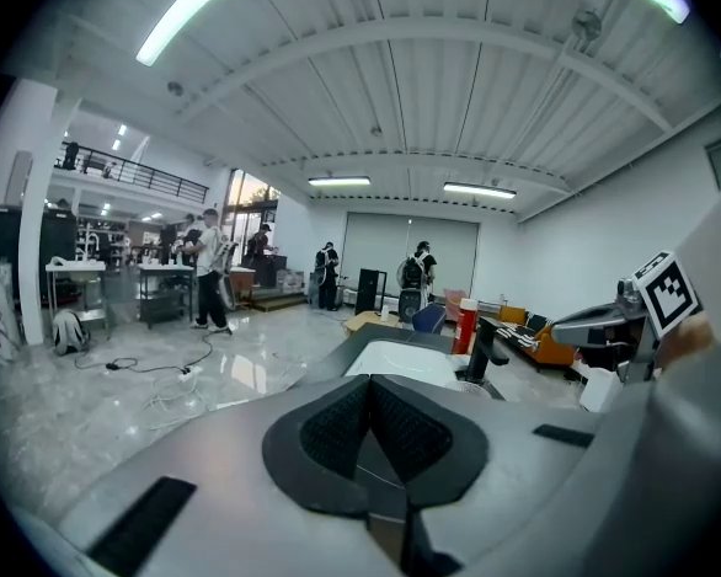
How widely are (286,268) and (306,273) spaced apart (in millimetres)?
642

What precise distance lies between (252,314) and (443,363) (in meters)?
3.246

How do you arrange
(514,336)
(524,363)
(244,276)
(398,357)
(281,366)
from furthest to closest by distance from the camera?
(244,276) > (514,336) > (524,363) > (281,366) > (398,357)

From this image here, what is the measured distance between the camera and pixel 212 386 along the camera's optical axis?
115.0 cm

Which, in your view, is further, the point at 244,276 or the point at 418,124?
the point at 244,276

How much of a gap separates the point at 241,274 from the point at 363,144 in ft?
9.546

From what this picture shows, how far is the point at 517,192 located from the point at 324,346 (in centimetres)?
433.3

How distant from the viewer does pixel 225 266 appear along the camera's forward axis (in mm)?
2027

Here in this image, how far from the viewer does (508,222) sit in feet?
11.854

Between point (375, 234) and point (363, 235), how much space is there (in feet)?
1.039

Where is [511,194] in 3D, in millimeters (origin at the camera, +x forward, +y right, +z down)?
(2225, 2368, -1474)

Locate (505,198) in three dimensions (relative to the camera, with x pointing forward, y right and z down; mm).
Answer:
(3008, 2995, -1866)

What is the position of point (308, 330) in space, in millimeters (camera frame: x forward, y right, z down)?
(2818, -814, 653)

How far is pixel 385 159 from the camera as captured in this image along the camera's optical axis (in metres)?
2.479

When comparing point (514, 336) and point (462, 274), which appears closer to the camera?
point (514, 336)

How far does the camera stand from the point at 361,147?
239.9 cm

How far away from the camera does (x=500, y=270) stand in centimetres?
377.6

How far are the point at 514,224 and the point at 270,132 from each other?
5375 millimetres

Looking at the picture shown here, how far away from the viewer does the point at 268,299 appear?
3.686 m

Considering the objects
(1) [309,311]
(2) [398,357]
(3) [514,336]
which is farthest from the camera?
(1) [309,311]

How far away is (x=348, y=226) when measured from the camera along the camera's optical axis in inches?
183.37

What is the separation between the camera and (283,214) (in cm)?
495.6

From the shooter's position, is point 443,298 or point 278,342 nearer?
point 278,342
